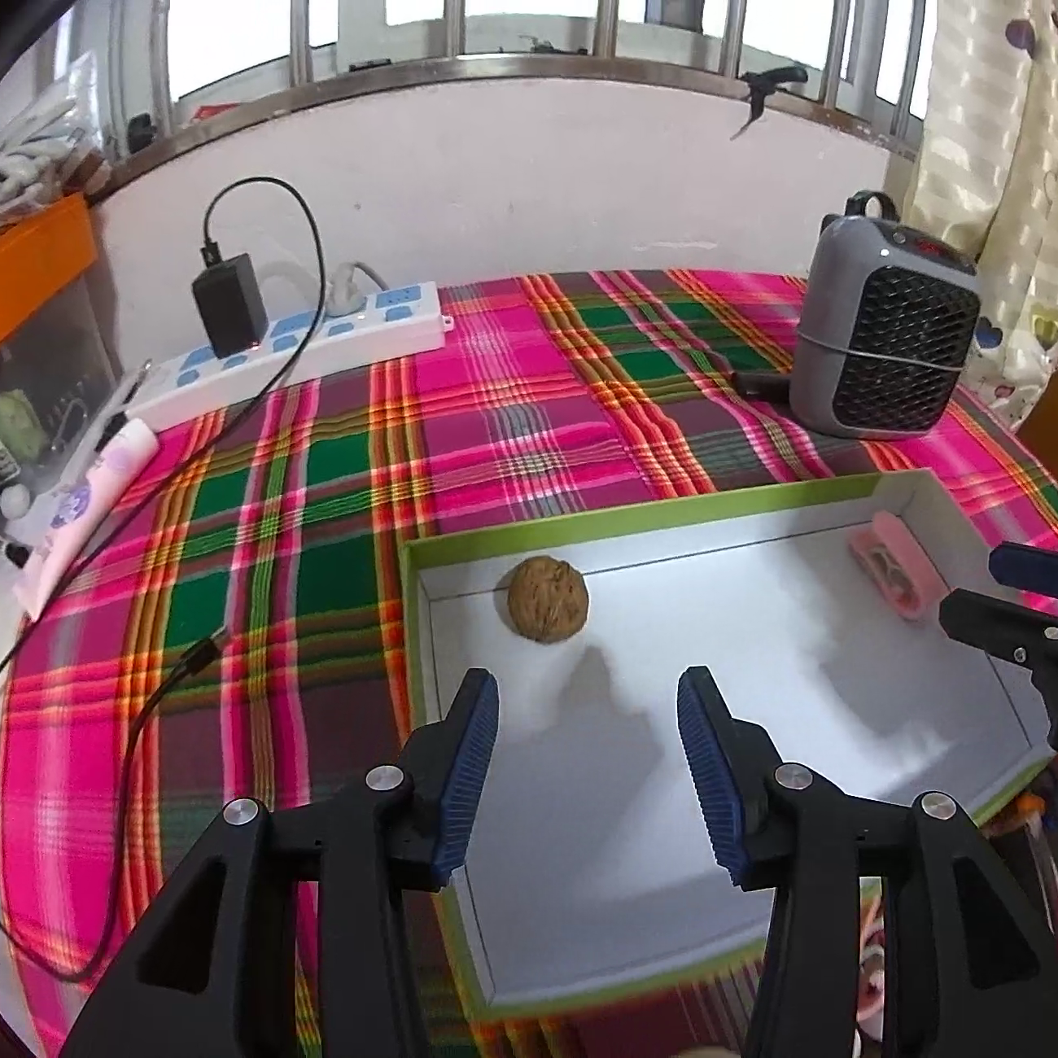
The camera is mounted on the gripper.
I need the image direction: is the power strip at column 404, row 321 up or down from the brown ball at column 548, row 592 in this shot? Up.
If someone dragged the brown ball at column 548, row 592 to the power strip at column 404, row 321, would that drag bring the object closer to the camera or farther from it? Farther.
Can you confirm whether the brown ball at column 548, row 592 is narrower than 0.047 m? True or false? True.
